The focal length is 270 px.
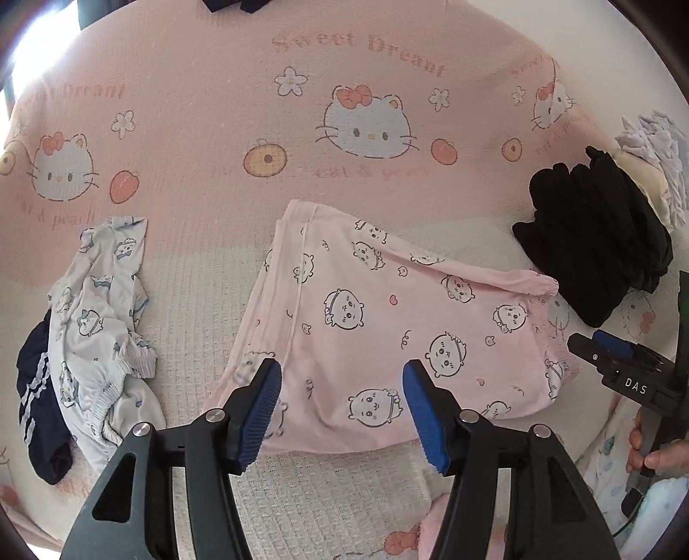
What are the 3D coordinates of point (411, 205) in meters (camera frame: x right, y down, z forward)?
(0.105, -0.126, 0.373)

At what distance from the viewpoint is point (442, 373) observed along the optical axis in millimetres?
213

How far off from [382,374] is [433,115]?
494 mm

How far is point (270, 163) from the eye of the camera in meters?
0.361

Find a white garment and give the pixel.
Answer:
(99, 328)

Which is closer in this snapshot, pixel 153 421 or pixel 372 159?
pixel 153 421

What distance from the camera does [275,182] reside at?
1.175 feet

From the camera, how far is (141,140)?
0.295 metres

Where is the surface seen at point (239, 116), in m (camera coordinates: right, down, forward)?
(-0.161, -0.272, 0.330)

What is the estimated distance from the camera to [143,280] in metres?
0.251

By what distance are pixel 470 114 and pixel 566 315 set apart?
1.462ft

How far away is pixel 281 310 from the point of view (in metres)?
0.233

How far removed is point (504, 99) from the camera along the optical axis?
407mm

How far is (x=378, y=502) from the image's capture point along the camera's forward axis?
6.34 inches

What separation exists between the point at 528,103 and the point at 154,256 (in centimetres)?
81.6

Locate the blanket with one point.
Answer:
(259, 65)

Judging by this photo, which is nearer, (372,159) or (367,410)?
(367,410)

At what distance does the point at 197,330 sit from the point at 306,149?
0.309 m

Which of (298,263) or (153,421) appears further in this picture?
(298,263)
